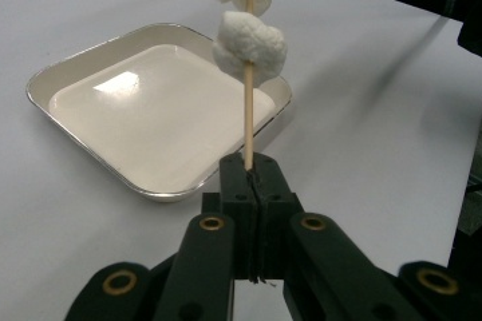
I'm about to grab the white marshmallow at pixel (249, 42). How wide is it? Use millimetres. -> 29 millimetres
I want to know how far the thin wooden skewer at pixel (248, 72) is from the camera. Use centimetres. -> 12.4 centimetres
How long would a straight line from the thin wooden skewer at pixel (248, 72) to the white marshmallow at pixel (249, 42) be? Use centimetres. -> 1.5 centimetres
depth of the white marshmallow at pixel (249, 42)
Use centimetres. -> 11.2 centimetres
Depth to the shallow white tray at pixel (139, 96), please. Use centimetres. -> 22.5 centimetres
